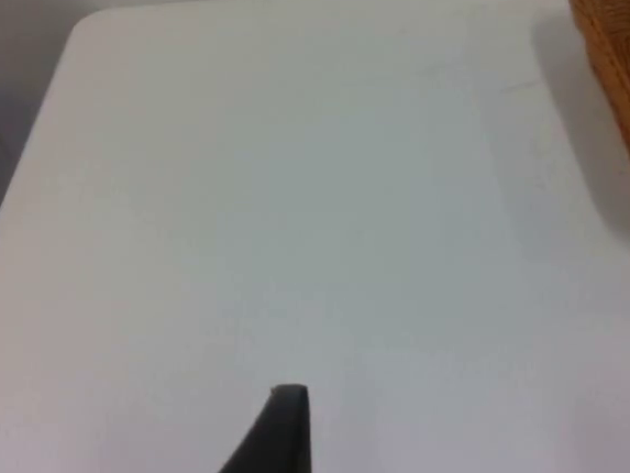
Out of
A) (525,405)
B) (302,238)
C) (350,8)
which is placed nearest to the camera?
(525,405)

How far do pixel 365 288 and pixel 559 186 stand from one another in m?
0.18

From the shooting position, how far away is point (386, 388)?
423 mm

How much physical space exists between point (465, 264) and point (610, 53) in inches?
8.65

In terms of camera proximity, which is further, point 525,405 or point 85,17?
point 85,17

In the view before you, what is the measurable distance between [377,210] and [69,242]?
239 mm

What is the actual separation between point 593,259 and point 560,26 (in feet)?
0.96

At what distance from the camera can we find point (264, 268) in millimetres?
493

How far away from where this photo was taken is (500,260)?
48.1cm

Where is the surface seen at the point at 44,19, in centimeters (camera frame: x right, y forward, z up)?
(-30.2, 76.8, 24.3)

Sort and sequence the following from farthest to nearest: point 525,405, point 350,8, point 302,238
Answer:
point 350,8 → point 302,238 → point 525,405

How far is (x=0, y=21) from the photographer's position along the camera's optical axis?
2.519 ft

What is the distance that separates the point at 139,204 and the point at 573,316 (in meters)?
0.34

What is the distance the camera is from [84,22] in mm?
744

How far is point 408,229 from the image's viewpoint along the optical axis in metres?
0.51

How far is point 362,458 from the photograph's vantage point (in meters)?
0.39

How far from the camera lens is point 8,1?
2.458ft

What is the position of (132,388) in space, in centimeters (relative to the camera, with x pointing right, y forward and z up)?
(-11.7, 43.5, -9.7)

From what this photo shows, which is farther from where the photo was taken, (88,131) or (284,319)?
(88,131)

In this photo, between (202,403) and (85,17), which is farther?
(85,17)

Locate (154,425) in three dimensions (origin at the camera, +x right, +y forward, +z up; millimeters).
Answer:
(-98, 417, -116)

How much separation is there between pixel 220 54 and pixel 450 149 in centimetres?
26.4

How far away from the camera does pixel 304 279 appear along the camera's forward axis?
483 mm
